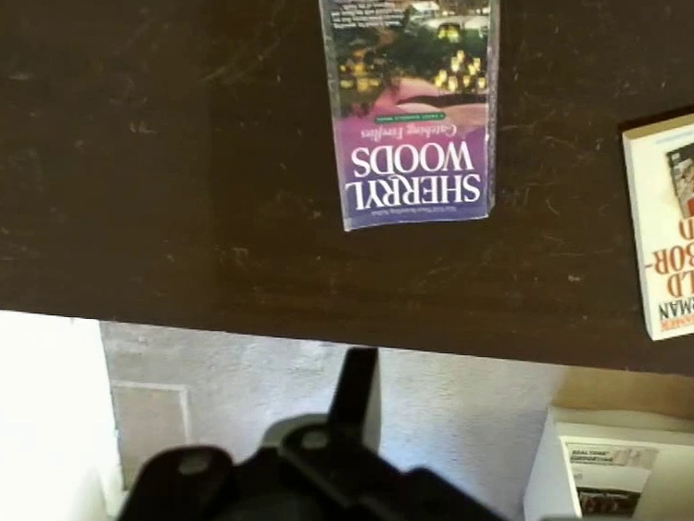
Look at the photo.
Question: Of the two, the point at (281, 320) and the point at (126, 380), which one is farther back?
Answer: My answer is the point at (126, 380).

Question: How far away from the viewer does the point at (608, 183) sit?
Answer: I'd estimate 49.2 centimetres.

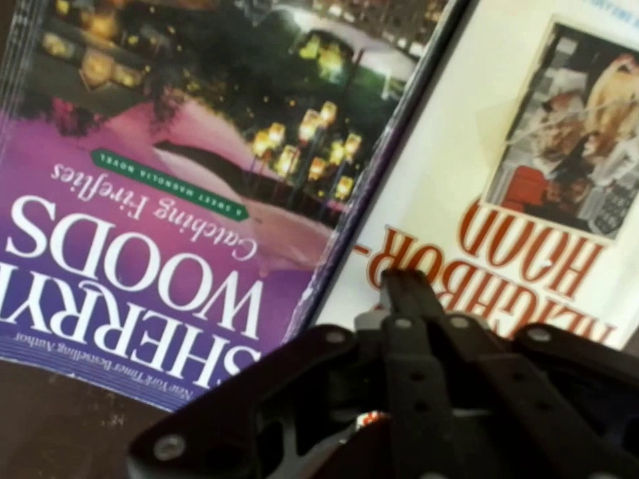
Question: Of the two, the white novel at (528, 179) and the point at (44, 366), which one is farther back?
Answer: My answer is the point at (44, 366).

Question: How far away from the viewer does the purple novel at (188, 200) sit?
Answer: I'd estimate 17.9 centimetres.

